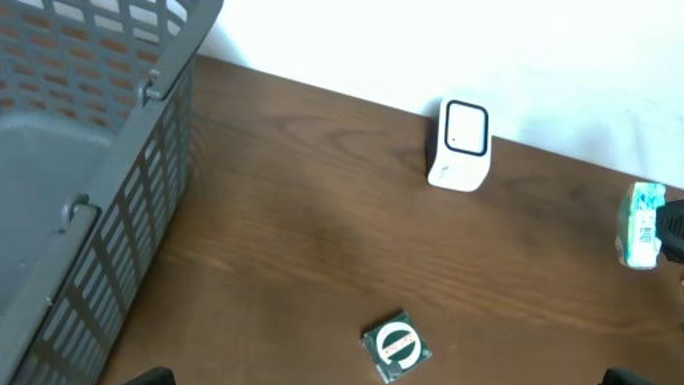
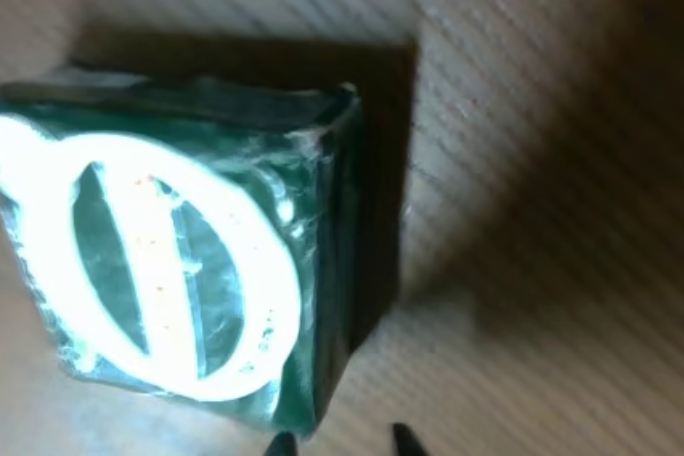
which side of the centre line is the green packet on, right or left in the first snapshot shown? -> right
